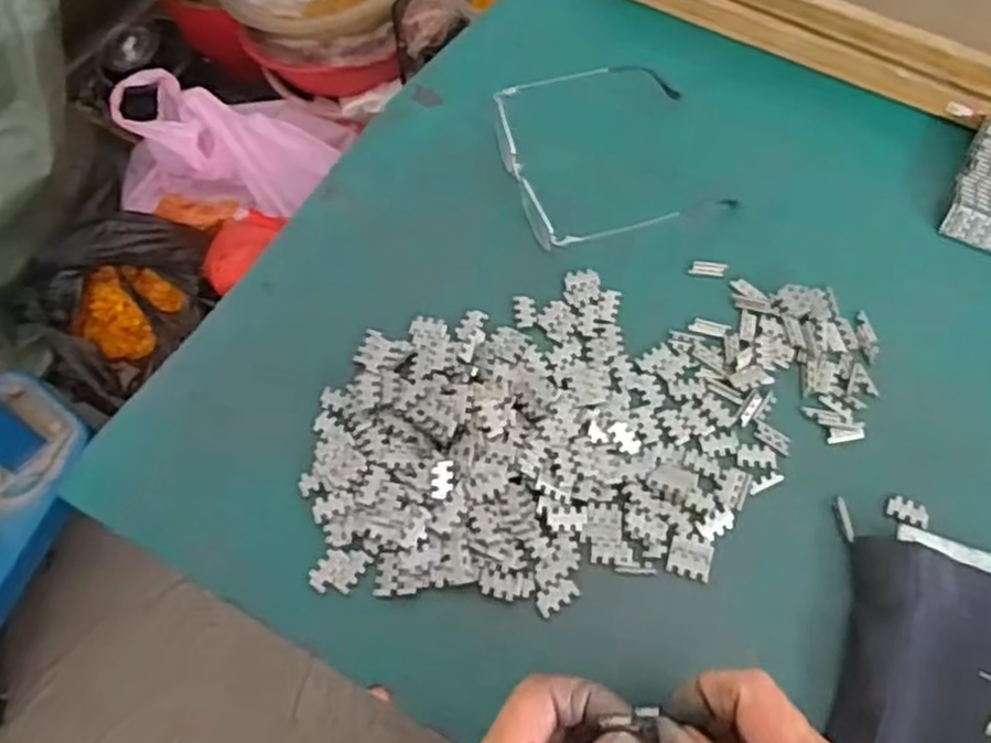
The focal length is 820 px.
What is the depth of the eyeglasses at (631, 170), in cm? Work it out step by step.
Edge pixels: (508, 173), (693, 128)
Actual size ≈ 12.8 cm
Size in the image = √((693 − 508)² + (173 − 128)²) = 190 px
Depth = focal length × actual size ÷ size in the image = 820 × 12.8 ÷ 190 = 55.2 cm
